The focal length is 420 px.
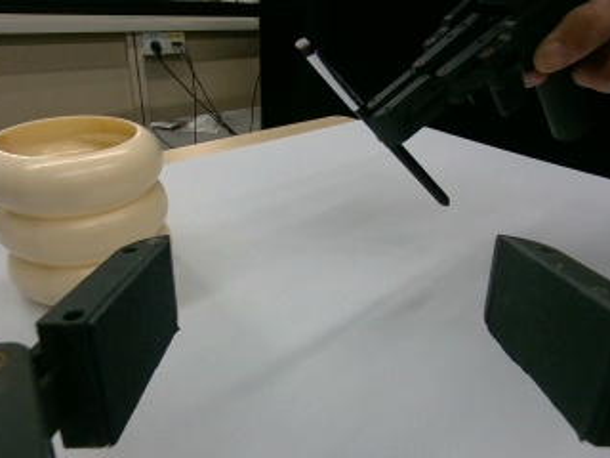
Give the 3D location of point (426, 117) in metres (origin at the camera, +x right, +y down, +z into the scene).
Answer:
(0.068, -0.063, 0.234)

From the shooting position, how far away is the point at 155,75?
5.386 feet

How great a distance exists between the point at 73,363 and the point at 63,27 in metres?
1.632

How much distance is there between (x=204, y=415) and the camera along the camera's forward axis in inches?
7.91

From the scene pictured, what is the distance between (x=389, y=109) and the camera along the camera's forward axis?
23.2cm

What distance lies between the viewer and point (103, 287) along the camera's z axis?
0.072 metres

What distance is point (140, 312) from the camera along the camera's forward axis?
7.9 cm

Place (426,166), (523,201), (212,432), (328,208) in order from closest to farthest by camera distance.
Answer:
(212,432), (328,208), (523,201), (426,166)

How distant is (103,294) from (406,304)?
24.4cm

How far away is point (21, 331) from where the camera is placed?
0.240 meters

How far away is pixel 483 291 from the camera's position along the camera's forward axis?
305 millimetres

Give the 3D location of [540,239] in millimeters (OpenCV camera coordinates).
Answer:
(214, 10, 378)

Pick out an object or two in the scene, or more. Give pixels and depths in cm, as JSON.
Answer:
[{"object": "holder", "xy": [67, 205], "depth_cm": 21.6}]

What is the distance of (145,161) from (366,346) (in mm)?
172

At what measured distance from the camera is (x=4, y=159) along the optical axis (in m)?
0.211

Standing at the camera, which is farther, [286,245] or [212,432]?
[286,245]

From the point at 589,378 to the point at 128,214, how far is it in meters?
0.233

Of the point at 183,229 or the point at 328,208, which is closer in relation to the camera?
the point at 183,229
